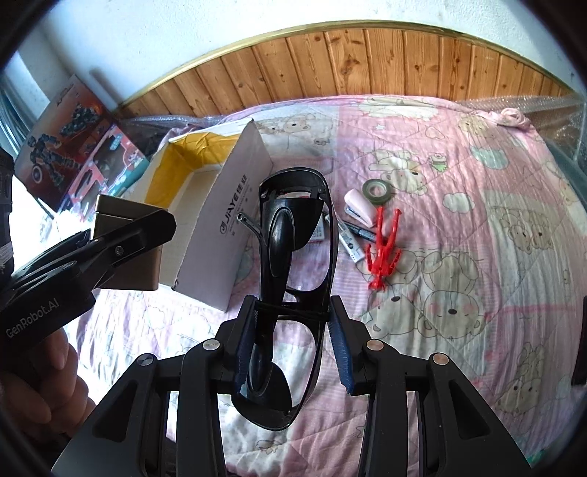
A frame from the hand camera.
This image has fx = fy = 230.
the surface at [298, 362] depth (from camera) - 262 millimeters
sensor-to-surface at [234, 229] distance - 332 millimeters
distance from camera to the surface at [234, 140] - 404 millimeters
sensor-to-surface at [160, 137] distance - 650 millimeters
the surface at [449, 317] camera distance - 232 millimeters
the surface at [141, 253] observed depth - 103 millimeters
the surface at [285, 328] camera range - 290 millimeters
